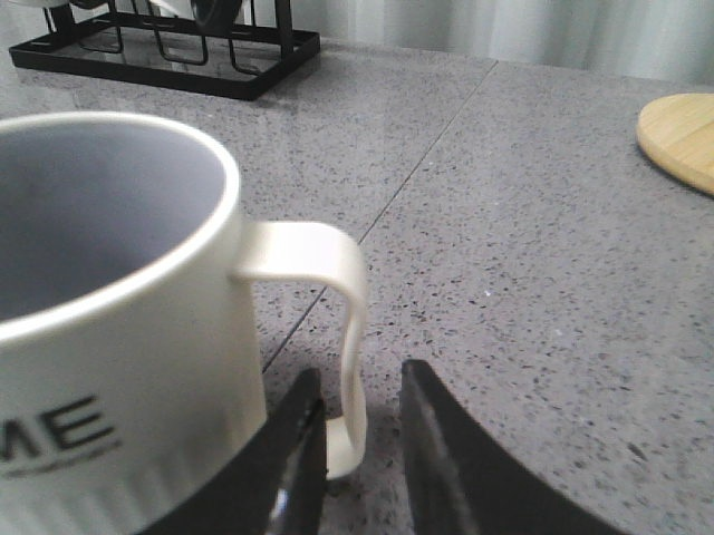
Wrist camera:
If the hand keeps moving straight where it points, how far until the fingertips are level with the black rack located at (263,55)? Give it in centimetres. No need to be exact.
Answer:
40 cm
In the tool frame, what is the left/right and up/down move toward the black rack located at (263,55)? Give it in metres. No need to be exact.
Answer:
Left by 0.08 m, up by 0.07 m
